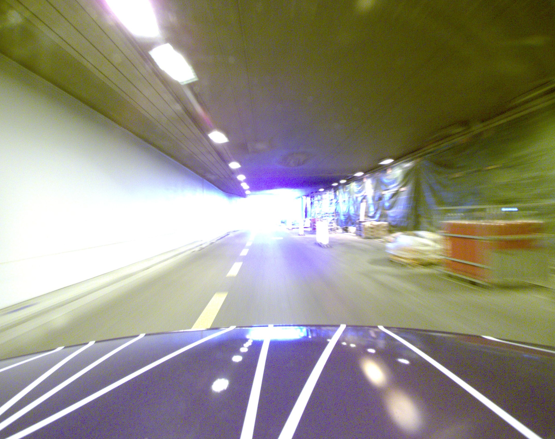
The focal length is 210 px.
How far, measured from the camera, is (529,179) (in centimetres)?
613

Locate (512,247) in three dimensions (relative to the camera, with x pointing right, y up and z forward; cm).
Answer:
(414, -49, 393)

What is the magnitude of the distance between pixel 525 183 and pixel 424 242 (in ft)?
10.6

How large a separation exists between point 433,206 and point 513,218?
296 centimetres

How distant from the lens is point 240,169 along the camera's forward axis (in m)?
12.1

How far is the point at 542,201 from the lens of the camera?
5.84 meters

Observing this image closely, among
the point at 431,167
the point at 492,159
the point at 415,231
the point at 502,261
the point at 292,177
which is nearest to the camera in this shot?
the point at 502,261

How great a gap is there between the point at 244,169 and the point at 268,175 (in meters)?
2.50

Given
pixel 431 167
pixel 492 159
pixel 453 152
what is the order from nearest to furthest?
pixel 492 159 < pixel 453 152 < pixel 431 167

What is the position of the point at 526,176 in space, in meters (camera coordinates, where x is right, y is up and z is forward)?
(6.93, 1.21, 6.21)

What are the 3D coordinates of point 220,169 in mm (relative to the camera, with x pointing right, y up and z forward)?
(-3229, 2822, 11921)

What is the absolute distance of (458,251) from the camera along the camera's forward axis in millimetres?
4617

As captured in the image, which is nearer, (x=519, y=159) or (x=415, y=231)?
(x=519, y=159)

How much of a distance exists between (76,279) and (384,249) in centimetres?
1043

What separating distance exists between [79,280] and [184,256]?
4.35 meters

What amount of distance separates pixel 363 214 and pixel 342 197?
14.8 feet

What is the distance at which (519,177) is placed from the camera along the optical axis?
636 cm

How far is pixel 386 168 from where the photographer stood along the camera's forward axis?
13002 mm

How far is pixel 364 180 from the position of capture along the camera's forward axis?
15955 millimetres

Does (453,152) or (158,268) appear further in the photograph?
(453,152)

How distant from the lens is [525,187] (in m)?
6.24

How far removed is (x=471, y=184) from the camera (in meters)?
7.82

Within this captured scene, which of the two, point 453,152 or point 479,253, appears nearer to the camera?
point 479,253
